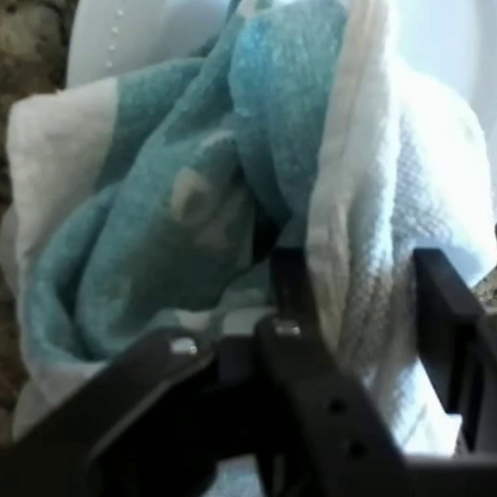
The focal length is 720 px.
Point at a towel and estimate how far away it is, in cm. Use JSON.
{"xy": [284, 134], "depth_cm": 15.8}
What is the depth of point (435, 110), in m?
0.169
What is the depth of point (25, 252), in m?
0.178
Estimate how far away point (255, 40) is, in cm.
16.6
